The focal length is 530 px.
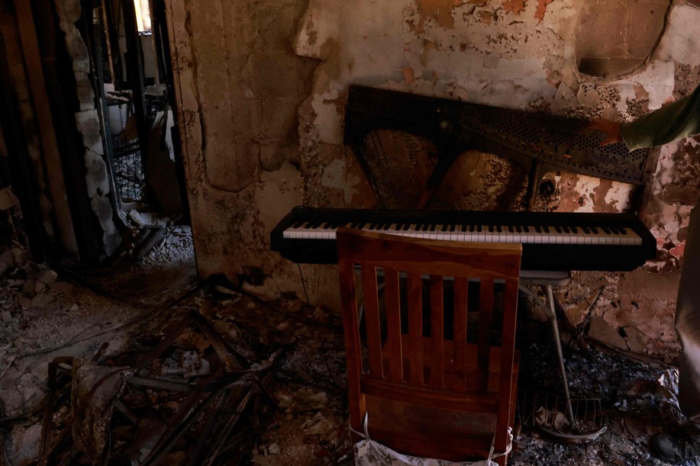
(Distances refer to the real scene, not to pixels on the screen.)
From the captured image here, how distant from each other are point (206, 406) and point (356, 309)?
1.49 m

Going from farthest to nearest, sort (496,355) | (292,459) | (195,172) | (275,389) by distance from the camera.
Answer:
(195,172), (275,389), (292,459), (496,355)

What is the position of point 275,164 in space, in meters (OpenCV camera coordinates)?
(-0.45, -0.44, 3.41)

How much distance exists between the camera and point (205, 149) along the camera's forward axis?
3501 mm

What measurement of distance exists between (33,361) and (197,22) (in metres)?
2.17

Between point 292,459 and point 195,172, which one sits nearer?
point 292,459

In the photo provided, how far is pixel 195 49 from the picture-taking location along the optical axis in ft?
10.7

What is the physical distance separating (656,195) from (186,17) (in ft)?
9.46

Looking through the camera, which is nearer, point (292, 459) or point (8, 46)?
point (292, 459)

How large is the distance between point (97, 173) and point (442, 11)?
3.02 metres

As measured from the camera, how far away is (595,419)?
98.5 inches

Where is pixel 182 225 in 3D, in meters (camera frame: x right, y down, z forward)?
(-1.52, -0.09, 5.26)

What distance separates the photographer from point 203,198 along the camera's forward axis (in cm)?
366

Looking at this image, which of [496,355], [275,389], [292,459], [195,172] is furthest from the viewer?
[195,172]

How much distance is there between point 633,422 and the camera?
2.48 m

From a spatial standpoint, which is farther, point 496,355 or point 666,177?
point 666,177

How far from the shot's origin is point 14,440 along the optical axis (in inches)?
109

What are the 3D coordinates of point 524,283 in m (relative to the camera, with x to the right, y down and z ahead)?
(0.86, 0.24, 2.51)

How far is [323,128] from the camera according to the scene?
3164 millimetres

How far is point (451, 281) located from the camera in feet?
8.85

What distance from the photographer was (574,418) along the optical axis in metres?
2.49

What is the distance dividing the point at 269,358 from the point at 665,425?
2.12m

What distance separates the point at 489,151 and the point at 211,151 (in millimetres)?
1783
